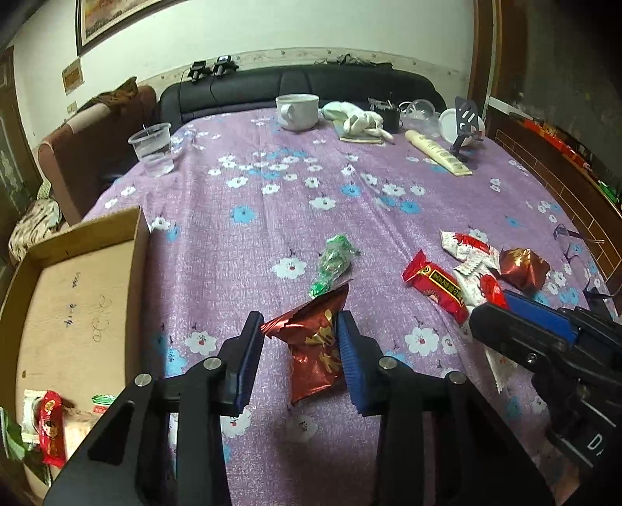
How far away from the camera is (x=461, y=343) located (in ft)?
0.454

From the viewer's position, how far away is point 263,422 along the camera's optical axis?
114 millimetres

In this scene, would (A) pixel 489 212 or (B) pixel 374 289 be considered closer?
(B) pixel 374 289

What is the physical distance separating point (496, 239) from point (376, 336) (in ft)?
0.662

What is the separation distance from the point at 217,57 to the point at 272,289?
1.710m

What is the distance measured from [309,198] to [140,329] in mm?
209

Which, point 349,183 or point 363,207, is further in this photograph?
point 349,183

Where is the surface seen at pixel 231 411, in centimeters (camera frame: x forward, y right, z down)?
(6.1, -2.1, 4.9)

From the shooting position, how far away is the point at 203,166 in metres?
0.322

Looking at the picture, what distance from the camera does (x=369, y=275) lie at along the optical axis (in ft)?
0.617

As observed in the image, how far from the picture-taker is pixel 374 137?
390mm

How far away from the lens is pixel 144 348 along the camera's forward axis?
0.463 feet

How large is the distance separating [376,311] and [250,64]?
1698mm

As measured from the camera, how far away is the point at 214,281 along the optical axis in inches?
7.23

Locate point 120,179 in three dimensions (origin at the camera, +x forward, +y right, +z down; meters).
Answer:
(0.325, -0.318, -0.135)

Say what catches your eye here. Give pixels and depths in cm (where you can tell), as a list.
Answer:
- white mug [297,110]: 39.0 cm
- shallow cardboard box [77,295]
- cream tube [437,153]: 33.1 cm
- clear plastic cup [153,150]
- black phone stand [465,124]: 31.3 cm
- black sofa [311,83]: 112.6 cm

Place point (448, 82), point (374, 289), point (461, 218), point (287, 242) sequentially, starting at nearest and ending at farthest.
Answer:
1. point (374, 289)
2. point (287, 242)
3. point (461, 218)
4. point (448, 82)

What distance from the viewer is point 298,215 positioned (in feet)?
0.788
